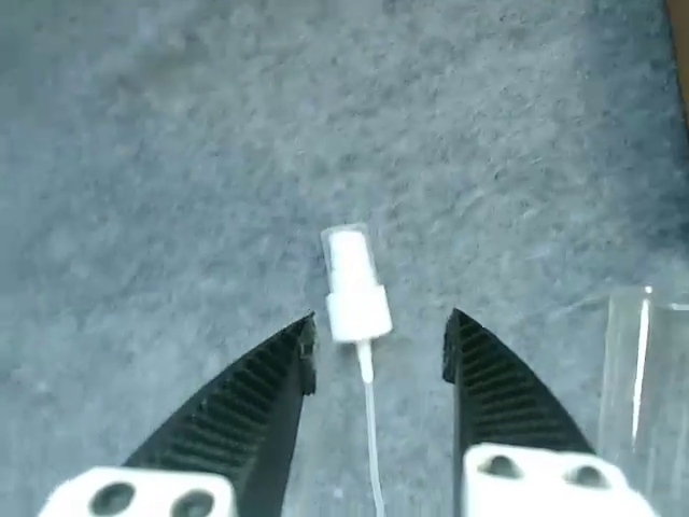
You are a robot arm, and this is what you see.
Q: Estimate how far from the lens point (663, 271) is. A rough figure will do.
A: It's 0.17 meters away.
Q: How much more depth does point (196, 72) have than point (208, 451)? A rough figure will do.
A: The gap is 0.11 meters.
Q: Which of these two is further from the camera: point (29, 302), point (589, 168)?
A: Point (29, 302) lies farther out.
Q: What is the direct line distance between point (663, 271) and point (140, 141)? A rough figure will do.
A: 0.20 meters or so.
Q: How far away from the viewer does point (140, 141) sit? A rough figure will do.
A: Around 0.20 meters.
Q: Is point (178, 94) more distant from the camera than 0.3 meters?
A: no
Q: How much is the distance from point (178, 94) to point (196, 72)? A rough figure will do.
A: That's roughly 0.01 meters.
